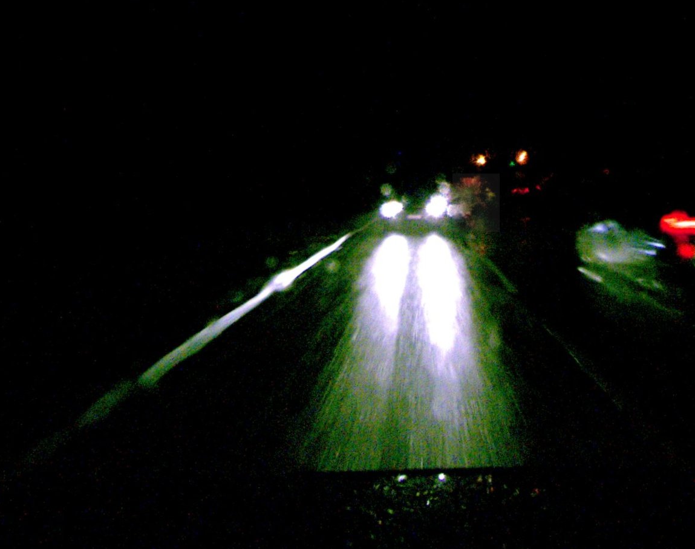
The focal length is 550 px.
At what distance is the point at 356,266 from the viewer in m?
11.8

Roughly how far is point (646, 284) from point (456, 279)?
3828 mm

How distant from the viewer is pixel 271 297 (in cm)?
869

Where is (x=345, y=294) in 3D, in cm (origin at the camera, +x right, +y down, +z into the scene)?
(-2, 32, 898)

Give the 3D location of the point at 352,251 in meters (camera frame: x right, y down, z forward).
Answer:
(0.12, -0.61, 14.60)

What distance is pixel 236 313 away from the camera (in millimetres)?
7396

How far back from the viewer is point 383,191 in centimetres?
4641

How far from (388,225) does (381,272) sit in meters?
12.6

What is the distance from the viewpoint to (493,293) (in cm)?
842

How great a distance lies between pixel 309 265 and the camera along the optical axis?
11.8 meters

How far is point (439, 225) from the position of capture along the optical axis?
2156cm

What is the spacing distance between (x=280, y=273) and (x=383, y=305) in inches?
109

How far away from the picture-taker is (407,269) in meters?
11.2

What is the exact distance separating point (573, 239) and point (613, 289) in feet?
29.0

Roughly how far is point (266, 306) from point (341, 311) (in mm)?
1161

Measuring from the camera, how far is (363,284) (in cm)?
977

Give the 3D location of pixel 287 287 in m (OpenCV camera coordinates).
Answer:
(-1.01, 0.21, 9.77)
